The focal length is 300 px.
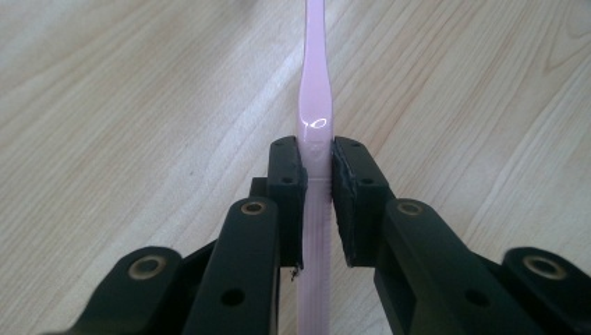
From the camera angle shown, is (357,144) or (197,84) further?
(197,84)

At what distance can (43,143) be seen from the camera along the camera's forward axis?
0.531ft

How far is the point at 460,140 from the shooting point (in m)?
0.18

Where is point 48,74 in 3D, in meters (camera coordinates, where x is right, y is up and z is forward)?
(-0.137, 0.052, 0.166)

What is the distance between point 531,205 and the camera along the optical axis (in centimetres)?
17.6

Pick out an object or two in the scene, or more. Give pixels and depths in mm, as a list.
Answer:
- wooden table (126, 105): 167 mm
- toothbrush (315, 131): 101 mm

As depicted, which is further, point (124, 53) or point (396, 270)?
point (124, 53)

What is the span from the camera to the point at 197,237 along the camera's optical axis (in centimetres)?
16.2

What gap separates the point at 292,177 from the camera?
0.277 ft

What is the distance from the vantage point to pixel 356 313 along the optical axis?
16.3cm

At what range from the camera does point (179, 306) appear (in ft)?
0.20

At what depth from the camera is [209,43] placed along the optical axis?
0.572 feet

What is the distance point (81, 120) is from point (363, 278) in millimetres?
177

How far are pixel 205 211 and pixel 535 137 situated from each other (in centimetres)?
19.9

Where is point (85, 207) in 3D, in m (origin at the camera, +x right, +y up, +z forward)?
(-0.112, -0.021, 0.160)

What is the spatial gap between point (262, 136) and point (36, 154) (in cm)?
12.1

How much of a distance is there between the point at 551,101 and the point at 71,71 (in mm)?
283

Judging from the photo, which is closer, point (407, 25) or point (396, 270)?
point (396, 270)
